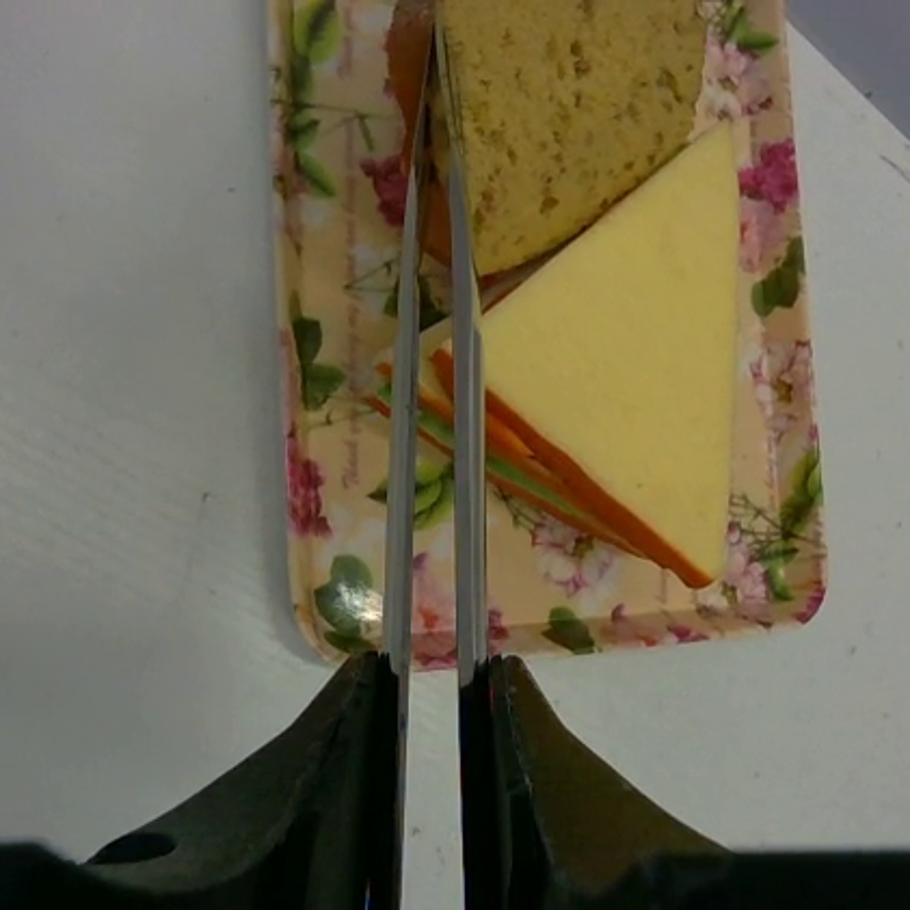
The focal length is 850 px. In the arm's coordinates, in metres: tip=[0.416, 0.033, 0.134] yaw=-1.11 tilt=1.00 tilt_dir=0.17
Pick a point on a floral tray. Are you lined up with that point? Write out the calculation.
Floral tray: at (565, 593)
Where the gripper would land if it went straight down: (310, 642)
Offset right in the image ≈ 0.092 m
Offset up in the image ≈ 0.016 m
Image right, in the arm's axes = (cos(yaw), sin(yaw)) = (cos(-1.11), sin(-1.11)) = (0.445, -0.896)
Image up, in the arm's axes = (-sin(yaw), cos(yaw)) = (0.896, 0.445)
Move = offset right · image right + offset up · image up = 0.092 · (0.445, -0.896) + 0.016 · (0.896, 0.445) = (0.055, -0.075) m
New position = tip + move = (0.416, 0.033) + (0.055, -0.075) = (0.471, -0.042) m
Length of the move = √(0.055² + (-0.075)²) = 0.093 m
Lined up (within 0.02 m)? 0.093 ≥ 0.02, so no
